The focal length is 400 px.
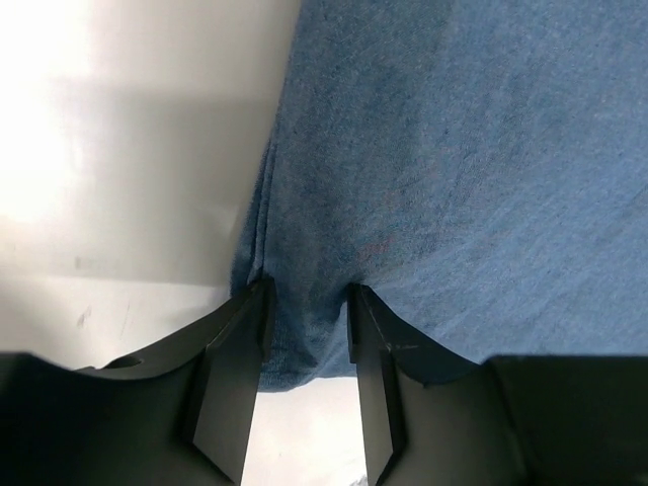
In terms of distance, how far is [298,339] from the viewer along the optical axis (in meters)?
0.160

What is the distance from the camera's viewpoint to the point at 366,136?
11.6 centimetres

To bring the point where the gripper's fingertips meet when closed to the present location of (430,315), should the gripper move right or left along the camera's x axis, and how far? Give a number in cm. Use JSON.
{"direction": "right", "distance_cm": 5.4}

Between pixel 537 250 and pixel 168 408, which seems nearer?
pixel 168 408

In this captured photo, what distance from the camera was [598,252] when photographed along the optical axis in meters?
0.179

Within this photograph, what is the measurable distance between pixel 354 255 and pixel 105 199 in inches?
3.12

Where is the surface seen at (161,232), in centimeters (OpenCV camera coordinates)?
(-5.1, -0.4, 12.4)

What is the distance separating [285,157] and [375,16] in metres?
0.043

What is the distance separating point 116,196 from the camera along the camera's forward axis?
0.368 feet

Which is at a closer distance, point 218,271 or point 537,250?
point 218,271

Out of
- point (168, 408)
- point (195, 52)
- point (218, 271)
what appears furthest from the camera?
point (218, 271)

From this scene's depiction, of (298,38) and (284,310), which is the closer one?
(298,38)

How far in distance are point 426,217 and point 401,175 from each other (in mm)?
20

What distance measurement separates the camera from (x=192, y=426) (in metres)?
0.071

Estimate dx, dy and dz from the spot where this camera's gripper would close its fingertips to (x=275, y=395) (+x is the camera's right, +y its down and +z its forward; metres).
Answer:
(-0.019, 0.060, 0.054)

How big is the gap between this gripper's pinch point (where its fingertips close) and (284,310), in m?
0.012

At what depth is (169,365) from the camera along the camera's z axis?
0.073 metres

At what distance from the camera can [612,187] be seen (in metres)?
0.154

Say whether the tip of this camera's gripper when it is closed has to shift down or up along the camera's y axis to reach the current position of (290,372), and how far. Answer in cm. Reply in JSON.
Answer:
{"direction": "down", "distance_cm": 3.7}

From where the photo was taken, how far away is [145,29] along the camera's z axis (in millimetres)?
89

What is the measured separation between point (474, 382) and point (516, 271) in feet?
0.502

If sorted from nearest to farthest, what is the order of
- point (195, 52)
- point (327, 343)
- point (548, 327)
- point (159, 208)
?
point (195, 52)
point (159, 208)
point (327, 343)
point (548, 327)

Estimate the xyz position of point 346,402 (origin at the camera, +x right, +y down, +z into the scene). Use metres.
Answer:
(0.013, 0.091, 0.231)

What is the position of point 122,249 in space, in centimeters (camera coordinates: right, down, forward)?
(-6.3, 0.1, 12.3)

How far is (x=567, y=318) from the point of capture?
0.673 ft

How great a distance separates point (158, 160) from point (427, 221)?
8.8cm

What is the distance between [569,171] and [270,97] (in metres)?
0.112
